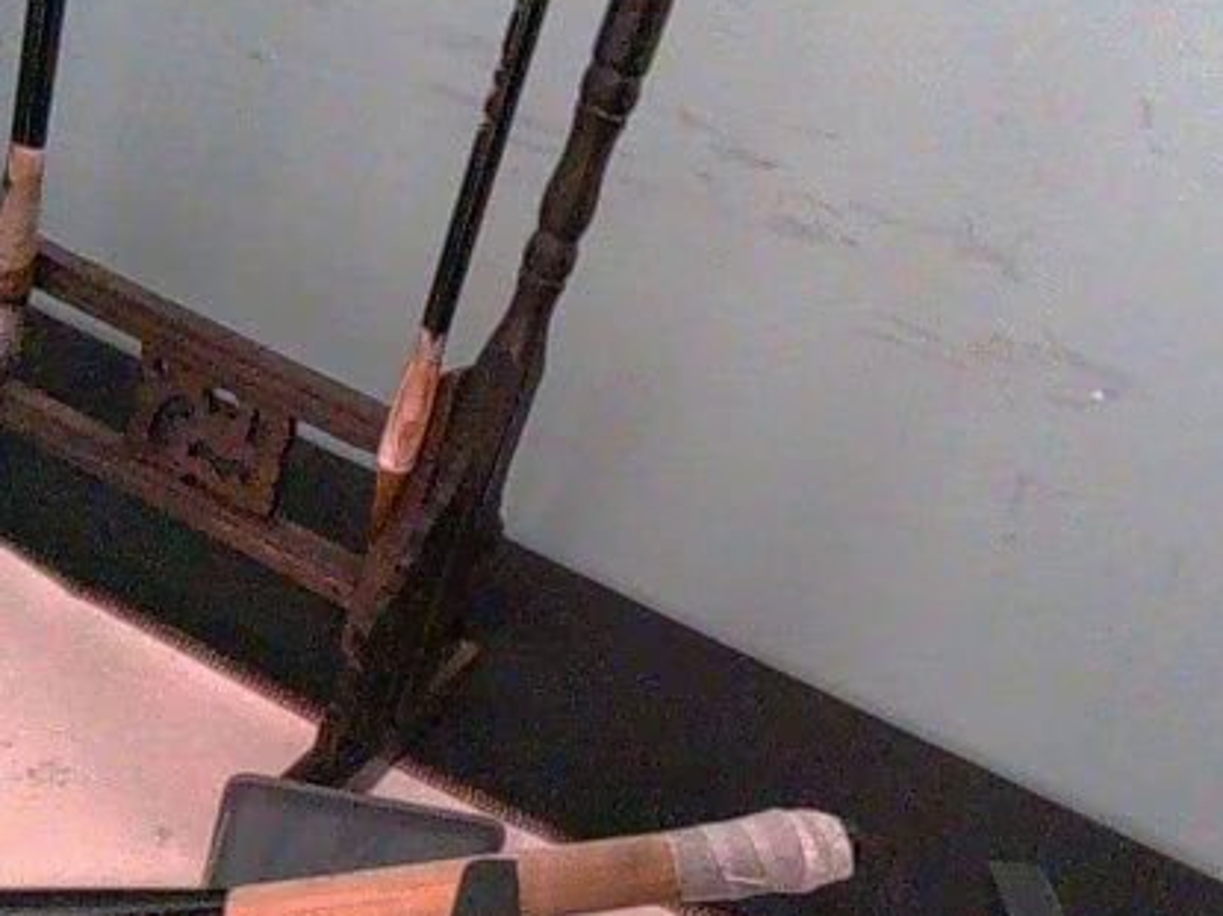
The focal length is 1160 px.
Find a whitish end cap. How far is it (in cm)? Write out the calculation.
Position in the image: (776, 852)
Edges: (675, 863), (851, 844)
Size in the image = √((851 − 675)² + (863 − 844)²) = 177 px
Physical size ≈ 3.5 cm
Distance = focal length × physical size ÷ size in the image = 1160 × 3.5 ÷ 177 = 22.9 cm
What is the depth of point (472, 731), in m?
0.38
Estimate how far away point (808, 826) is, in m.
0.22
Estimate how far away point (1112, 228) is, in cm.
39.0
